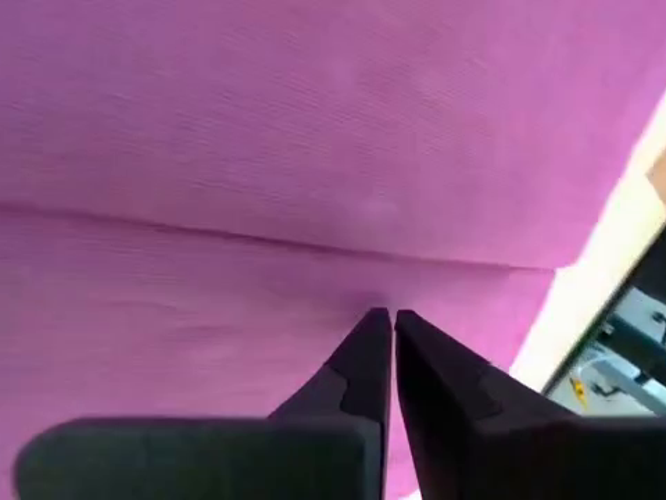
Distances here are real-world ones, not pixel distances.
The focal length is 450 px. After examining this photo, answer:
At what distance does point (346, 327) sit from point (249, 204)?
0.046 metres

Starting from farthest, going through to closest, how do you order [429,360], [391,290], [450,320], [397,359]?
[450,320] > [391,290] > [397,359] > [429,360]

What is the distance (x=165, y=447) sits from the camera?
0.112 ft

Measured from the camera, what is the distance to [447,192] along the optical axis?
115 mm

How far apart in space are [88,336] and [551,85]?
123mm

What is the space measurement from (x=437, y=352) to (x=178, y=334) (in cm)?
5.4

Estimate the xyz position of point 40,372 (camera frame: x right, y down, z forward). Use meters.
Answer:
(-0.054, 0.023, 0.085)

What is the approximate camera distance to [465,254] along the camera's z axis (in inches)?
5.11

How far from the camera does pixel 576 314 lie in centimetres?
19.1

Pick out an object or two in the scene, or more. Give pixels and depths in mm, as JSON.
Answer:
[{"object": "ridge", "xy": [258, 240], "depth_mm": 95}]

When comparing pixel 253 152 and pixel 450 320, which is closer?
pixel 253 152

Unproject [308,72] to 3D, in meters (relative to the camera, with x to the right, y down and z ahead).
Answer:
(-0.004, -0.033, 0.083)

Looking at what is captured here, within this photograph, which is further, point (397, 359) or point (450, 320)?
point (450, 320)

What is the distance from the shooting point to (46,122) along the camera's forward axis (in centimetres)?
6.8

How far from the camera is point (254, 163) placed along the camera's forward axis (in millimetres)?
86

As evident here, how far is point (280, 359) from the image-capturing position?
11.2 cm

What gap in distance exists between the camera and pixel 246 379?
11.0 centimetres

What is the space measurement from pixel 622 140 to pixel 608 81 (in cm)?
2.7
